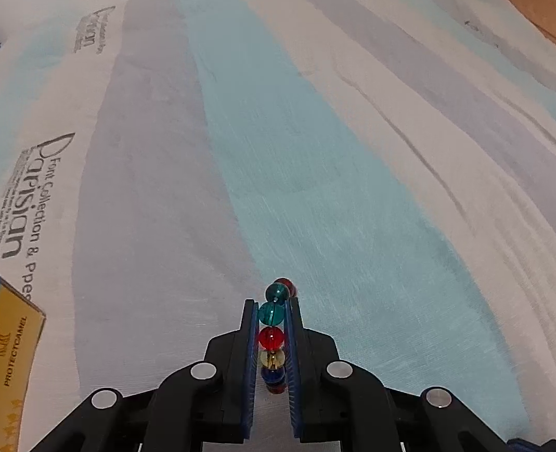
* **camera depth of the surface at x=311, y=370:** 8.1 cm
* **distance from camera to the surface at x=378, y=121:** 34.2 cm
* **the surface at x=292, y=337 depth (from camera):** 9.7 cm
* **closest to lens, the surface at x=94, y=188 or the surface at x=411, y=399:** The surface at x=411, y=399
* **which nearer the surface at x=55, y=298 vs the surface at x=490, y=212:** The surface at x=55, y=298
